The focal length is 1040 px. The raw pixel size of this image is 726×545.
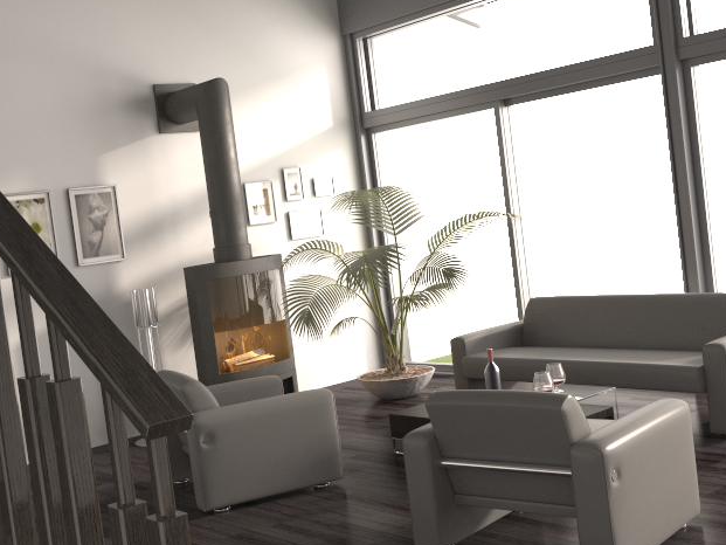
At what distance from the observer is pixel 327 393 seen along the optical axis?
5.74 metres

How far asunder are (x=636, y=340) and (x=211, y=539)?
322 cm

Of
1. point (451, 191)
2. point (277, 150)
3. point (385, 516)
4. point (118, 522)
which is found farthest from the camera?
point (451, 191)

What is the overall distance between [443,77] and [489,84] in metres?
2.06

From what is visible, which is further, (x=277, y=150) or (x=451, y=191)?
(x=451, y=191)

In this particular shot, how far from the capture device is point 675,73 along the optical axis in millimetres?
6919

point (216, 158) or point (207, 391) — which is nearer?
point (207, 391)

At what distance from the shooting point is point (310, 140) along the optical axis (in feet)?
29.7

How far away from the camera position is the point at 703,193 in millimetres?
6978

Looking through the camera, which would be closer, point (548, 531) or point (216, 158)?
point (548, 531)

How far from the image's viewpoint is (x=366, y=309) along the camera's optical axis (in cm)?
942

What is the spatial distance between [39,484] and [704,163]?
6094 millimetres

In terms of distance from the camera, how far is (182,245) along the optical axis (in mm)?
8185

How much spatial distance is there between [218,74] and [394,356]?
2713 mm

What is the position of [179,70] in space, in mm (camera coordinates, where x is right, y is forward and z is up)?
(-1467, 8216, 1612)

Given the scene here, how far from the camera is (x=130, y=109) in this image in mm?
7913

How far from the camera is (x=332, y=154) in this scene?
9218mm

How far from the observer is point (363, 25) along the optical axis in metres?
9.10

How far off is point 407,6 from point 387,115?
37.5 inches

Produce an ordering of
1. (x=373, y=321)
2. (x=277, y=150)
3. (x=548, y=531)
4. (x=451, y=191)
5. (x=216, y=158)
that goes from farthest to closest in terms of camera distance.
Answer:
(x=451, y=191)
(x=373, y=321)
(x=277, y=150)
(x=216, y=158)
(x=548, y=531)

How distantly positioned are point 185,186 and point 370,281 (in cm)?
191

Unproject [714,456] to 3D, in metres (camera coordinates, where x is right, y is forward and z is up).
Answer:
(1.83, 5.49, -0.96)

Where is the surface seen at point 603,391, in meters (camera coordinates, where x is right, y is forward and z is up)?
(1.32, 5.77, -0.65)
